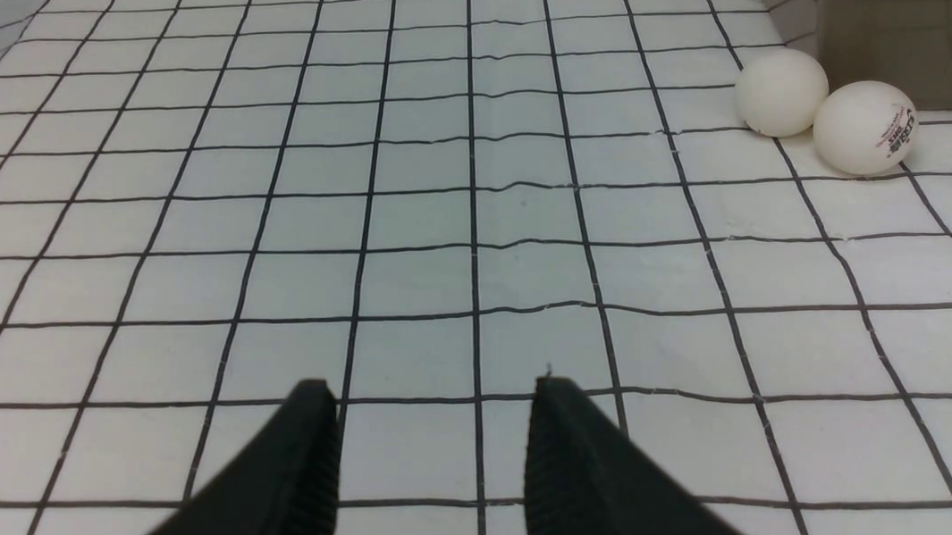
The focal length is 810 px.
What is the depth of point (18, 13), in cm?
54.4
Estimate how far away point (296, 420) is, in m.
0.099
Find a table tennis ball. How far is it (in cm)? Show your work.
Pixel: (783, 83)
Edge pixels: (758, 131), (801, 51)
Span in the image = √((801 − 758)² + (131 − 51)²) = 91 px
True span ≈ 4.0 cm
Distance = focal length × true span / span in the image = 810 × 4.0 / 91 = 35.6 cm
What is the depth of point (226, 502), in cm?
8.0
